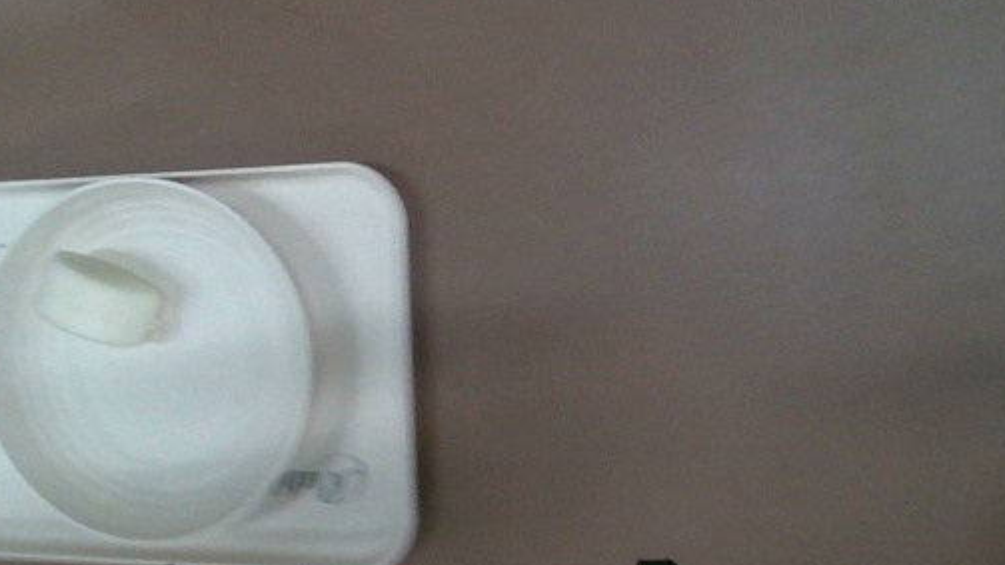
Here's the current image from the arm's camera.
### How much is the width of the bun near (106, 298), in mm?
41

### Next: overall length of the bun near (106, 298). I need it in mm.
61

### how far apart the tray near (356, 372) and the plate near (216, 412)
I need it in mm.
86

